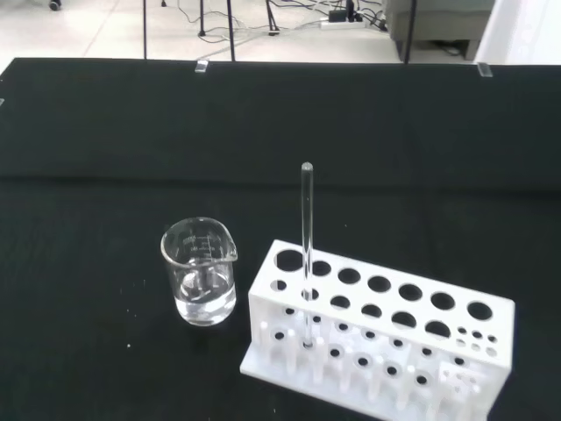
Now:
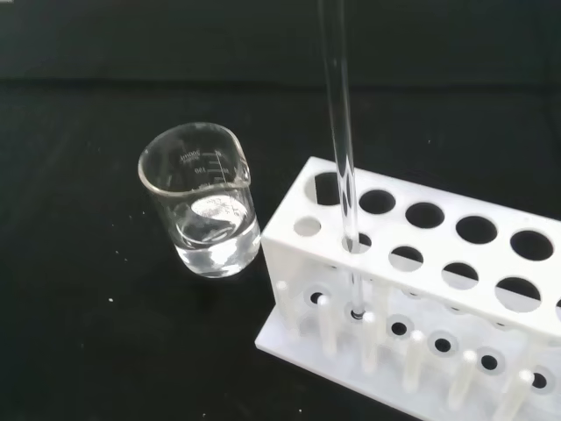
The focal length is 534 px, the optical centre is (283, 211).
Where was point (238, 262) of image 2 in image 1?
[221, 314]
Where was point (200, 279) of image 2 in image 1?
[193, 327]
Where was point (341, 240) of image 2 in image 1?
[301, 293]
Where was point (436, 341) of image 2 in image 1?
[359, 359]
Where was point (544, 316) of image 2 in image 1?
[419, 333]
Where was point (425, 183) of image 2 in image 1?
[346, 255]
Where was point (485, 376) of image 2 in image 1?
[390, 379]
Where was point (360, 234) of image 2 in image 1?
[312, 289]
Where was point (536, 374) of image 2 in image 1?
[420, 376]
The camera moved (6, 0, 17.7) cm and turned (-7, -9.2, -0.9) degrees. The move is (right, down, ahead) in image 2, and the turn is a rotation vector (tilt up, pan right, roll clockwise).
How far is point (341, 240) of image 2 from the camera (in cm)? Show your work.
Same point in image 1: (301, 293)
Lens distortion: small
Corrected for the turn = (301, 293) rotated by (7, 9.2, 0.9) degrees = (387, 229)
Shift in x = 387 - 341 = 46 px
Pixels from centre = 387 - 283 = 104 px
Depth = (focal length * move right - pixels from centre * move ahead) / shift = (534 * 6 - 104 * 17.7) / 46 = (3204 - 1840.8) / 46 = 1363.2 / 46 = 29.6 cm
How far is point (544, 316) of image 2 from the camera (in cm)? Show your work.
Same point in image 1: (419, 333)
Lens distortion: small
Corrected for the turn = (419, 333) rotated by (7, 9.2, 0.9) degrees = (510, 273)
Shift in y = 273 - 316 = -43 px
Pixels from centre = 273 - 211 = 62 px
Depth = (focal length * move down - pixels from centre * move ahead) / shift = (534 * 0 - 62 * 17.7) / (-43) = (0 - 1097.4) / (-43) = -1097.4 / (-43) = 25.5 cm
